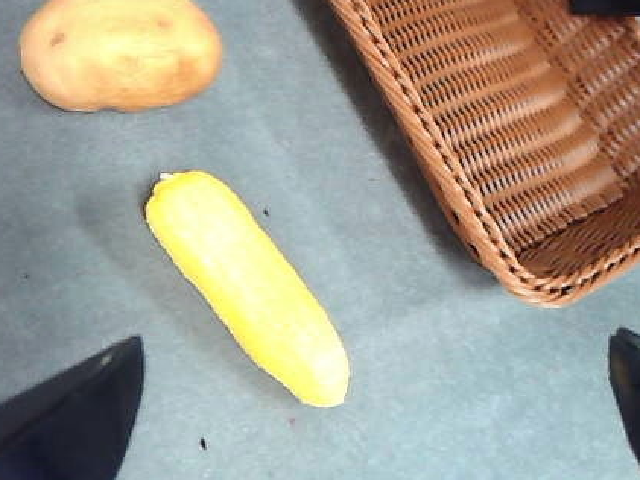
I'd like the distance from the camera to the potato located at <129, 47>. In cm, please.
approx. 32.7 cm
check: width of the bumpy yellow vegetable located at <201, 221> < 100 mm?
yes
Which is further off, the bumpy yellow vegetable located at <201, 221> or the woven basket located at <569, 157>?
the woven basket
